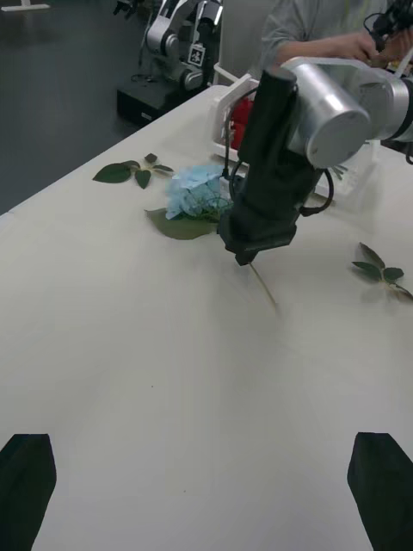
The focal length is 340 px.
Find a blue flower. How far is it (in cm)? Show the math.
Position in the image: (194, 192)
Endpoints: (167, 193), (220, 191)
Size in pixels = sqrt((220 - 167)^2 + (193 - 191)^2) = 53 px
Real size: about 9.2 cm
Distance from the camera = focal length * real size / size in pixels = 340 * 9.2 / 53 = 59.0 cm
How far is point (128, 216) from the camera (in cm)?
59.3
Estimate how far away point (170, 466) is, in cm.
34.8
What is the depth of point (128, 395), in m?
0.388
